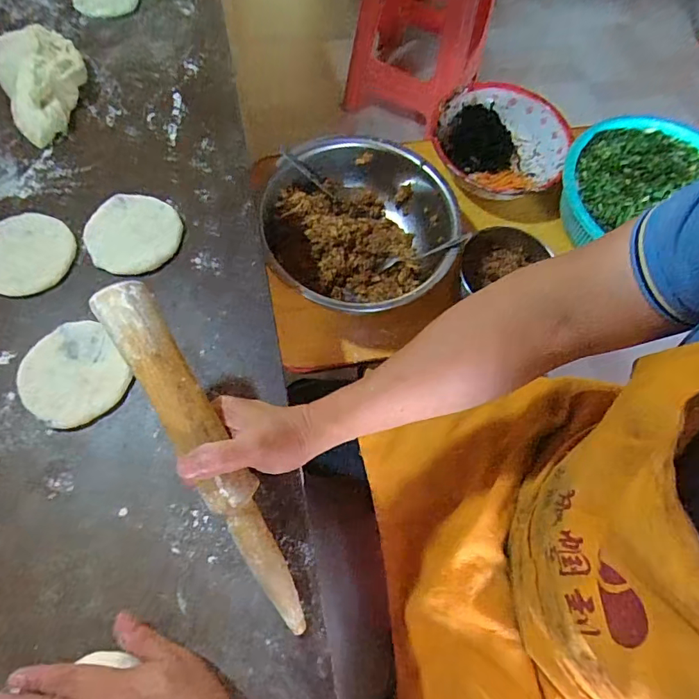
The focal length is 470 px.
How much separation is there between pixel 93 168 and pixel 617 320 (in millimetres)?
588

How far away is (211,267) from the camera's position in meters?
0.524

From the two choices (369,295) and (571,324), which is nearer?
(571,324)

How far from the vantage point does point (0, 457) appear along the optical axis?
0.433 metres

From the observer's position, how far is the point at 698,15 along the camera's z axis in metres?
1.843

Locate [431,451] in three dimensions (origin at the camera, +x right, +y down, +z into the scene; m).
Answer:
(0.099, 0.123, 0.571)

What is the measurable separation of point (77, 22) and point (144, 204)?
0.376m

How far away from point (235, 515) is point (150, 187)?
1.328 ft

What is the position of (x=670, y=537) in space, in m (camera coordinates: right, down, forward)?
(0.142, 0.083, 0.208)

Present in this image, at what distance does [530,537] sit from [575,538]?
0.366 feet

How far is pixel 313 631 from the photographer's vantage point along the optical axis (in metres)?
0.387

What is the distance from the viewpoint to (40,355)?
459 millimetres

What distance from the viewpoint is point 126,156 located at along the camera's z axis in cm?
58.0

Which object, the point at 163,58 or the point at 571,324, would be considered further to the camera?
the point at 163,58

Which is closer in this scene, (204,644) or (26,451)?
(204,644)

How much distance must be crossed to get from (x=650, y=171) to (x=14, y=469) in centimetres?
91.3

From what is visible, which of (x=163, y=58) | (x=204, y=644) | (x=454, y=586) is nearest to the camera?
(x=204, y=644)

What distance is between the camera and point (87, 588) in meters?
0.392

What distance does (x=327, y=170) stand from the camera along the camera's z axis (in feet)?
2.400

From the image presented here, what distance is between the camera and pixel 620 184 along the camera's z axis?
70.6 cm

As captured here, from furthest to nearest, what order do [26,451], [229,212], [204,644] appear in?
[229,212], [26,451], [204,644]

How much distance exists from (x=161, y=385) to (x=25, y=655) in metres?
0.242

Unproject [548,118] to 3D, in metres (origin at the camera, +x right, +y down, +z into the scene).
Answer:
(0.346, -0.401, 0.818)
